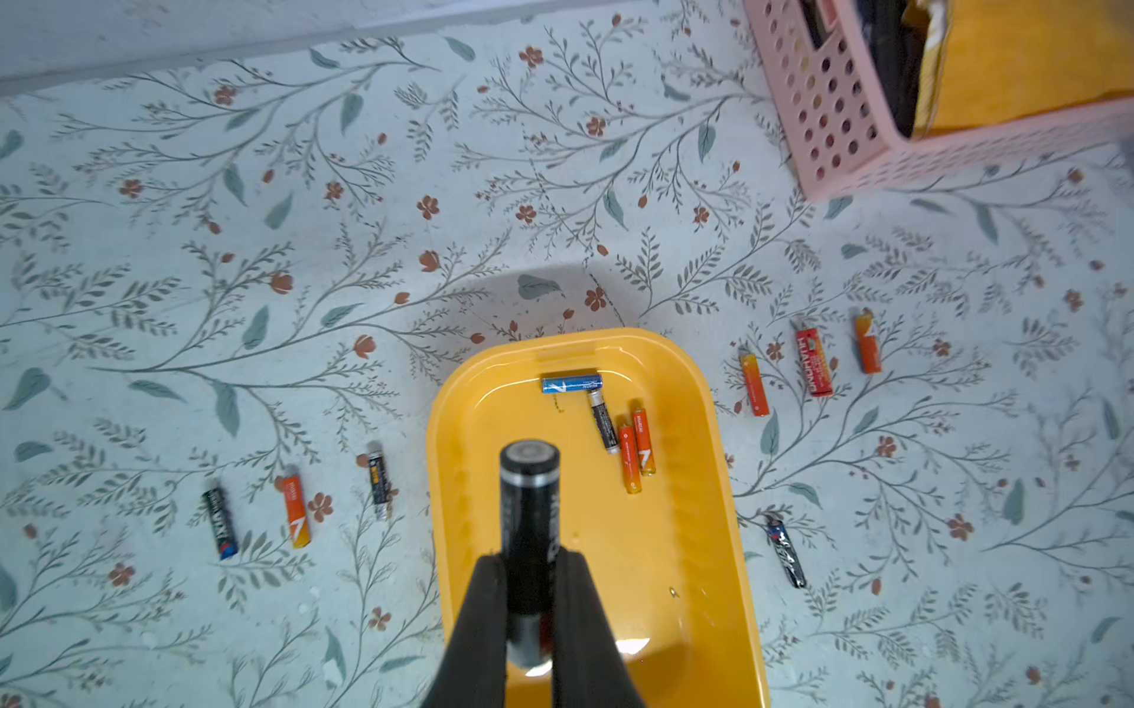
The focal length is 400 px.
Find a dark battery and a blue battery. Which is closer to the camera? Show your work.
Dark battery: pixel (529, 458), depth: about 7.6 cm
Blue battery: pixel (561, 384), depth: about 27.7 cm
Depths: 7.6 < 27.7
Answer: dark battery
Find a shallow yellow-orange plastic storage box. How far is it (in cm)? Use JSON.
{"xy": [659, 539], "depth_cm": 27.5}
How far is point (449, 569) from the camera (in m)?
0.21
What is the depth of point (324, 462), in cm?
27.2
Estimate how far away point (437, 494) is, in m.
0.21
